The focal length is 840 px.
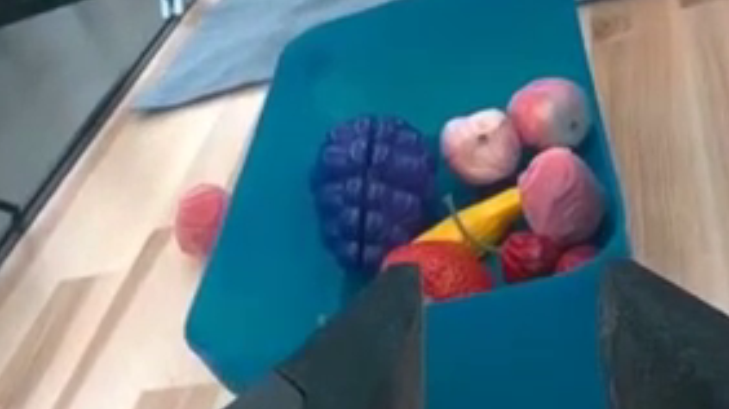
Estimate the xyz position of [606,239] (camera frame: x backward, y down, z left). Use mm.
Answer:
(-282, 12, -82)

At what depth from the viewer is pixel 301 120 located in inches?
13.74

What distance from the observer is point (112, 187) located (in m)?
0.482

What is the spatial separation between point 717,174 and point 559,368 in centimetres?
11.4

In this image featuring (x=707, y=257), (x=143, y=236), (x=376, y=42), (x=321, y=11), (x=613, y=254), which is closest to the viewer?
(x=613, y=254)

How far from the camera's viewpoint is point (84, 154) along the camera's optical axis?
0.530 m

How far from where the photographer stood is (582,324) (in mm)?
213

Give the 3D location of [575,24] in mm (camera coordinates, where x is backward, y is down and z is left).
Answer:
(-323, -71, -83)

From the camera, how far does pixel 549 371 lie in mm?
227

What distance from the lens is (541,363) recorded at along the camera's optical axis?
22.4cm

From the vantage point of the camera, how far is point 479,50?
358 millimetres

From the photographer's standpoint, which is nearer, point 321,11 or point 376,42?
point 376,42

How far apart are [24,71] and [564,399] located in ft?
11.345

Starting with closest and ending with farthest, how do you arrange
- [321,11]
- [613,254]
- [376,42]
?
1. [613,254]
2. [376,42]
3. [321,11]

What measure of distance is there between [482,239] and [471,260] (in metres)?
0.023

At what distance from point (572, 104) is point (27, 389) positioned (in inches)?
10.03

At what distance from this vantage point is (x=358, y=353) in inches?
3.10

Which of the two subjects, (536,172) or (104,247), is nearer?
(536,172)

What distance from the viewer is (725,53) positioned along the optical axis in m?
0.344

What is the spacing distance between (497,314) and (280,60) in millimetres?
182

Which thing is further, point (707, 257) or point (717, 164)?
point (717, 164)

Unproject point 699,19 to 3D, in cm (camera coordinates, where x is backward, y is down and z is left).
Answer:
(-37.0, -8.4, -15.3)

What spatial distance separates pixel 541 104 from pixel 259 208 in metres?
0.115
